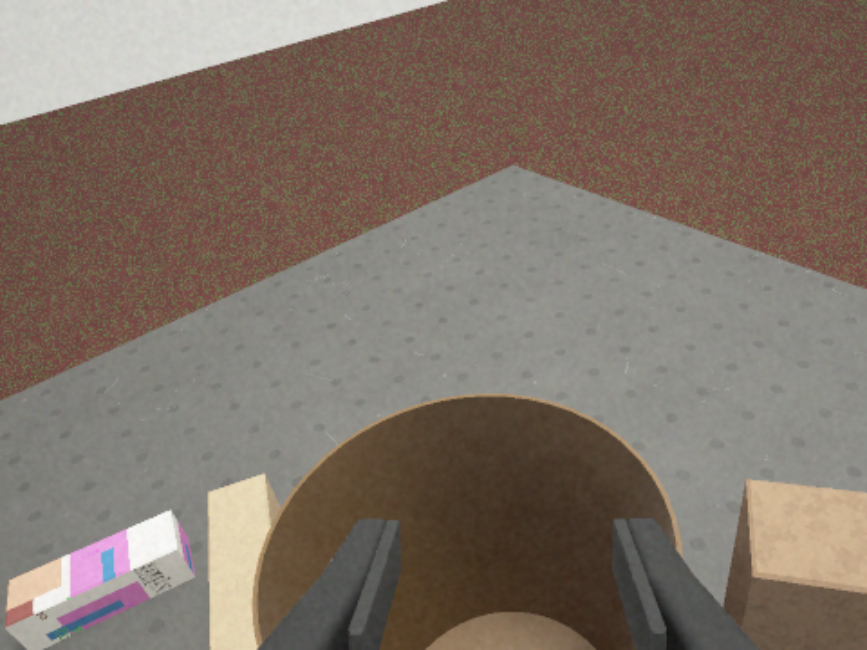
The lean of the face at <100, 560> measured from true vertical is 90°.
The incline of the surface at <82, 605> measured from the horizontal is 90°.
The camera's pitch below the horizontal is 35°.
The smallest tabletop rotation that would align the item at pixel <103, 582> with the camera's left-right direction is 24°.
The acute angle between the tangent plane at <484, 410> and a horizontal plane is 89°.
